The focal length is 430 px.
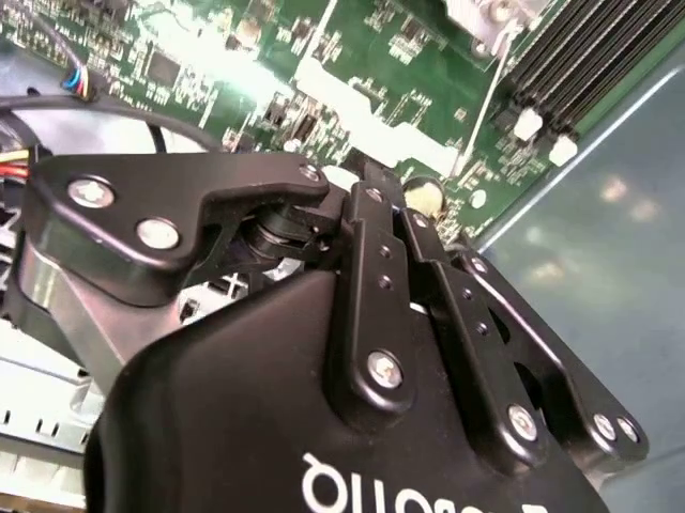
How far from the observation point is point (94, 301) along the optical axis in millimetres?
71

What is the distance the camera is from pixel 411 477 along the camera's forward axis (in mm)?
63

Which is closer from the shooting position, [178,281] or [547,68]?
[178,281]

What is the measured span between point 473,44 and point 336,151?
0.068 m

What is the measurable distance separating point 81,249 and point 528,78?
6.48 inches

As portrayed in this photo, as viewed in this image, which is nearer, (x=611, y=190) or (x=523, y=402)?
(x=523, y=402)

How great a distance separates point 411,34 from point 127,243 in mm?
135

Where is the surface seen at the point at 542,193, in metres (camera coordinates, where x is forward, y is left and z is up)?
(0.193, -0.092, 0.028)

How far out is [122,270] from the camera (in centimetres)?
6.9

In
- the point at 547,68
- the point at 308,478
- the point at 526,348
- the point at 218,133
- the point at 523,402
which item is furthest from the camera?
the point at 218,133

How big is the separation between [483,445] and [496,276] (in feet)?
0.213

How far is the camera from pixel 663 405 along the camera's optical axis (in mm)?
314

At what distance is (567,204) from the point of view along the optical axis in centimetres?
17.8

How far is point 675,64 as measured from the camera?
0.158 meters

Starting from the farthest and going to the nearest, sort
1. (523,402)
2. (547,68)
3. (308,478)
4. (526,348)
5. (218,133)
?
(218,133), (547,68), (526,348), (523,402), (308,478)

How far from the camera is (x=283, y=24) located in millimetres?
156

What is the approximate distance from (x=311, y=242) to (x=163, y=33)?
0.105m

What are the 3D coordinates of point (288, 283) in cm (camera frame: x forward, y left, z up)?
(8.7, 1.1, -0.6)

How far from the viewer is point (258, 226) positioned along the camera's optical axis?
11.6 cm

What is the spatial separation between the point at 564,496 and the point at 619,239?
15.0 cm

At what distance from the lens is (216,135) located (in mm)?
184

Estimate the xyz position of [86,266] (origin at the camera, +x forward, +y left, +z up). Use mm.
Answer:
(70, 42, -2)

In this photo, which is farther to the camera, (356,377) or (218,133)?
(218,133)
